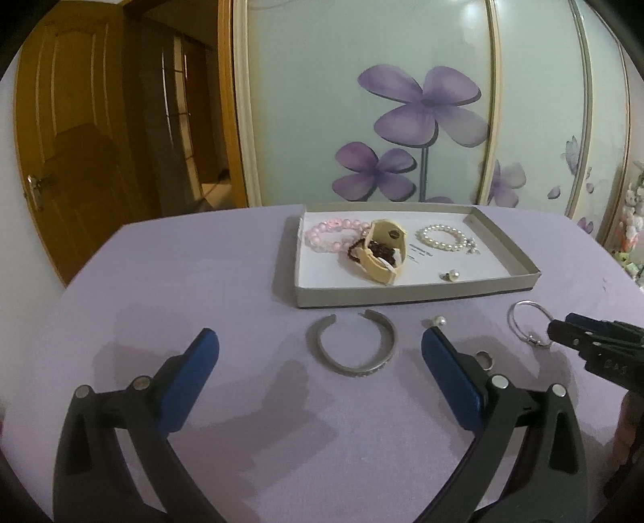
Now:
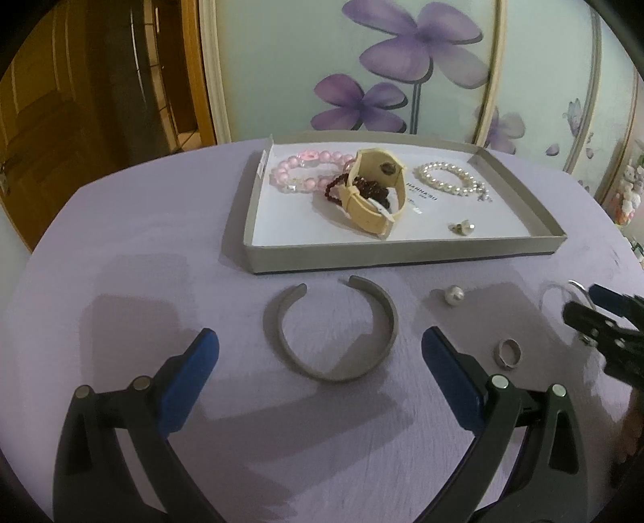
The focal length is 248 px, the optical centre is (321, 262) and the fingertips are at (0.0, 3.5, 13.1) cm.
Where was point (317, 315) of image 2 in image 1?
[342, 336]
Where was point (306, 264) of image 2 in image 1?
[335, 302]
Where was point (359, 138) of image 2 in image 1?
[373, 208]
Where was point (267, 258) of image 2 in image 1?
[309, 296]
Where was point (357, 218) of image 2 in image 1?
[370, 271]
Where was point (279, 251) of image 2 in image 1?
[318, 292]
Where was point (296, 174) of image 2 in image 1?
[325, 237]
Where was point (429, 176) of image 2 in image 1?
[427, 237]
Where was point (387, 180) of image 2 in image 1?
[393, 242]
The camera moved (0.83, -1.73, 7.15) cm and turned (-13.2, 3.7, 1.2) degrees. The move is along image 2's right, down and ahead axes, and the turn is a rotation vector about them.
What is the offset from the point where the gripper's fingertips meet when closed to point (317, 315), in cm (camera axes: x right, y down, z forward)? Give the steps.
Match in image 1: (342, 336)
Lens distortion: small
With the camera's turn undone = (342, 336) rotated by (13.2, -3.7, -1.2) degrees = (326, 276)
Parallax in y = 276 - 315 = -39 px
Pixels from centre = 276 - 262 = 14 px
Depth = (focal length * move down - pixels from centre * move ahead) / parallax = (248 * (-1.73) - 14 * 7.15) / (-39) = (-429.04 - 100.1) / (-39) = -529.14 / (-39) = 13.6 cm
Right of the camera = (x - centre x) * depth / focal length = (317 - 321) * 13.6 / 248 = -0.2 cm
Down from the camera = (y - centre y) * depth / focal length = (315 - 262) * 13.6 / 248 = 2.9 cm
From the fingertips = (right, down, depth) - fingertips = (-0.2, 2.9, 13.6) - (0.0, 3.5, 13.1) = (-0.2, -0.6, 0.5) cm
Is that point where the fingertips would close? maybe
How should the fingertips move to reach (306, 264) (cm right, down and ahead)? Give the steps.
Match in image 1: (335, 302)
Lens distortion: small
With the camera's turn undone = (335, 302) rotated by (13.2, -3.7, -1.2) degrees = (319, 244)
Parallax in y = 244 - 264 = -20 px
Pixels from centre = 244 - 262 = -18 px
Depth = (focal length * move down - pixels from centre * move ahead) / parallax = (248 * (-1.73) - (-18) * 7.15) / (-20) = (-429.04 - (-128.7)) / (-20) = -300.34 / (-20) = 15.0 cm
Right of the camera = (x - centre x) * depth / focal length = (306 - 321) * 15.0 / 248 = -0.9 cm
Down from the camera = (y - centre y) * depth / focal length = (264 - 262) * 15.0 / 248 = 0.1 cm
From the fingertips = (right, down, depth) - fingertips = (-0.9, 0.1, 15.0) - (0.0, 3.5, 13.1) = (-0.9, -3.4, 1.9) cm
Is that point where the fingertips would close? no
